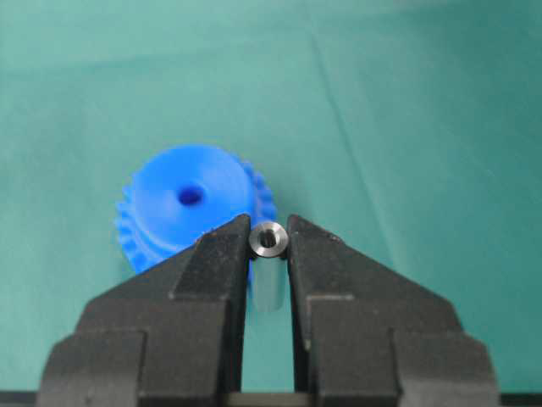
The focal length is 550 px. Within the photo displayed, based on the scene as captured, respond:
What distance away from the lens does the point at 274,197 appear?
31.3 centimetres

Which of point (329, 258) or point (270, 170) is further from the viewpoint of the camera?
point (270, 170)

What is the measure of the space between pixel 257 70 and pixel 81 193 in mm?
137

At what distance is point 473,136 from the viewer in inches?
13.07

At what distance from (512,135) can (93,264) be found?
255 mm

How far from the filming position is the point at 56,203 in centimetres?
31.1

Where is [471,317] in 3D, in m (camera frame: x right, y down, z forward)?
(0.102, 0.053, 0.275)

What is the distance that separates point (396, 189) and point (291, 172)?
61mm

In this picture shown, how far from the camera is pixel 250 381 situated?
261 millimetres

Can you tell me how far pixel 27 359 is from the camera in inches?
10.52

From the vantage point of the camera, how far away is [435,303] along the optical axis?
0.314 feet

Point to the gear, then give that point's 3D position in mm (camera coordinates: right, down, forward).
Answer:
(191, 212), at (-36, 0, 258)

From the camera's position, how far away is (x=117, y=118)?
342 mm

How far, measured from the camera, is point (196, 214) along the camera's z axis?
25.7 cm

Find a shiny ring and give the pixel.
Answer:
(270, 238)

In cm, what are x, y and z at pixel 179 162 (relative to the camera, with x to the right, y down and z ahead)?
(-4.3, -2.4, 27.3)

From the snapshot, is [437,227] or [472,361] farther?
[437,227]

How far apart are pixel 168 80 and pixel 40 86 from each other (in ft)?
0.27

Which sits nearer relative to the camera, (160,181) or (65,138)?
(160,181)
